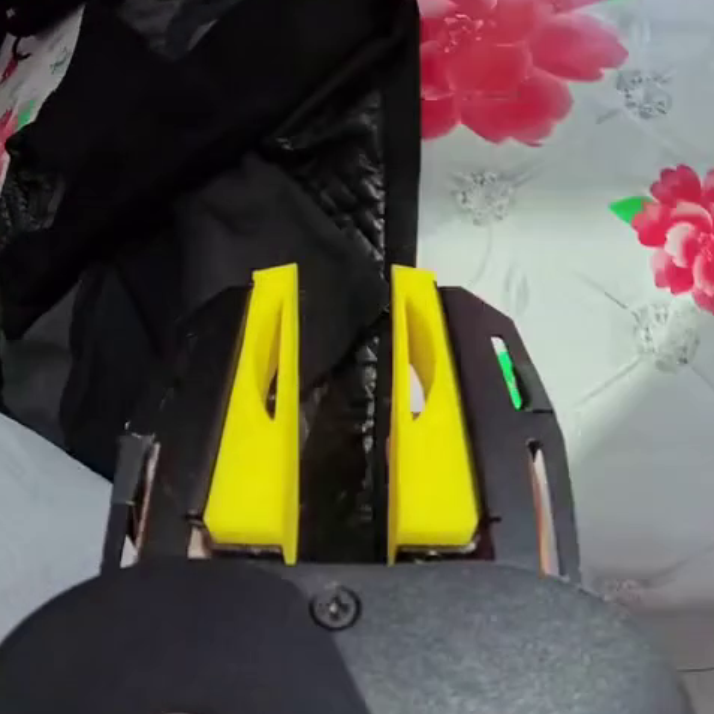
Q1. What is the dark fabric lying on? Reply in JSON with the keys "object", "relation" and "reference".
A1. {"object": "black fabric", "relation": "on", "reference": "pale surface with a floral print"}

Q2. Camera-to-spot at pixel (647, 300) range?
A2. around 21.4 cm

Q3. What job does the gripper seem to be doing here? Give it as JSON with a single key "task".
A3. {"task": "handling or getting ready to grasp black fabric, possibly clothing"}

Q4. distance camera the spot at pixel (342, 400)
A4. around 26.8 cm

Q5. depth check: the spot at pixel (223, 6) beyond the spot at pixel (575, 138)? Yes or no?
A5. yes

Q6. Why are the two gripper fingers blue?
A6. They're yellow, not blue.

